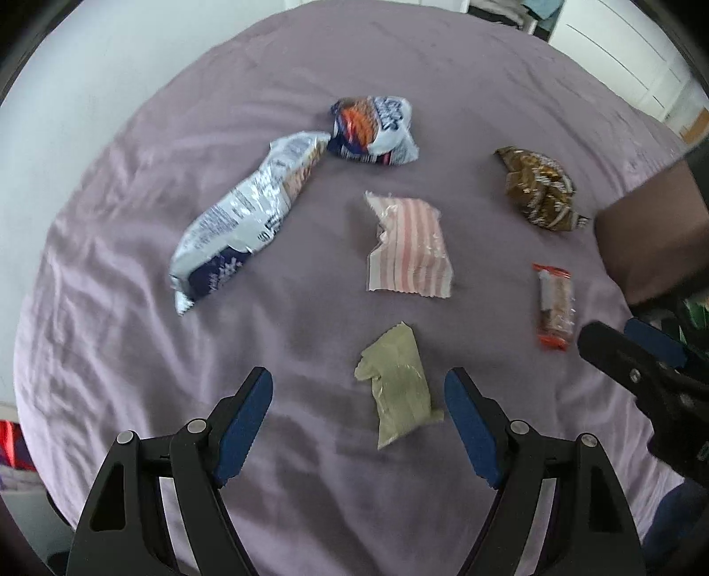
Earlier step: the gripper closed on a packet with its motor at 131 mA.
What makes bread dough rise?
Gas produced by yeast

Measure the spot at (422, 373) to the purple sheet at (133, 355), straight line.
16.0 cm

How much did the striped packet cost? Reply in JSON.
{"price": null, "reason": "can't tell from the photo"}

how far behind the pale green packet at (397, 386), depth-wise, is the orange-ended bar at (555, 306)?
3.1 cm

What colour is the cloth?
The cloth is a greyish purple.

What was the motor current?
131 mA

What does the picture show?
A gripper with blue-padded fingers is held over a cloth-covered surface with several small wrapped packets scattered on it.

